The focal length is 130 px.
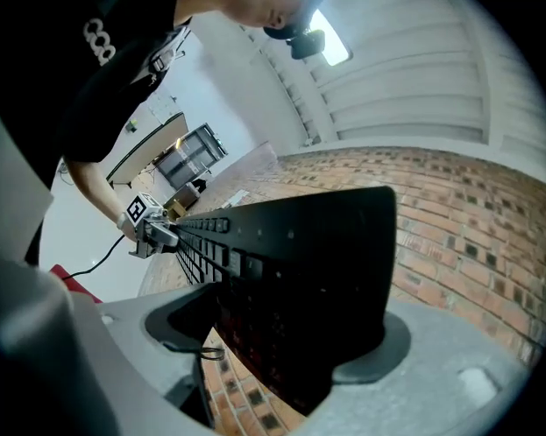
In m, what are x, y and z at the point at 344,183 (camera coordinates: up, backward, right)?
(0.184, -0.643, 0.381)

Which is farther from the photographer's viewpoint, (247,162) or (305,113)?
(247,162)

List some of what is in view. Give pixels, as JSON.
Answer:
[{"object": "keyboard", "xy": [305, 283]}]

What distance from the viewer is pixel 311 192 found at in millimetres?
750

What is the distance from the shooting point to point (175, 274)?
933mm

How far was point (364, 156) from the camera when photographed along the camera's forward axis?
0.72m

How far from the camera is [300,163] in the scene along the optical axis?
119.4 cm

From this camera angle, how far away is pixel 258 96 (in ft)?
4.38

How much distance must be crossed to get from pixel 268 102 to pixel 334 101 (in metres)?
0.81

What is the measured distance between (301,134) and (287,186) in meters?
0.95

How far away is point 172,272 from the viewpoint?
100.3 cm

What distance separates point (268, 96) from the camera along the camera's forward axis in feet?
4.19

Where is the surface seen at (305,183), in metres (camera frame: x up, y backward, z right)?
(0.233, -0.861, 0.218)

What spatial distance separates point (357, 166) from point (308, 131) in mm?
985

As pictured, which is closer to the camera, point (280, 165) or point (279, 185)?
point (279, 185)

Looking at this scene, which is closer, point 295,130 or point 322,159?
point 322,159

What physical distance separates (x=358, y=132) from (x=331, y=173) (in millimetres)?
768

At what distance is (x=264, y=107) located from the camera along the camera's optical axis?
141.8 cm
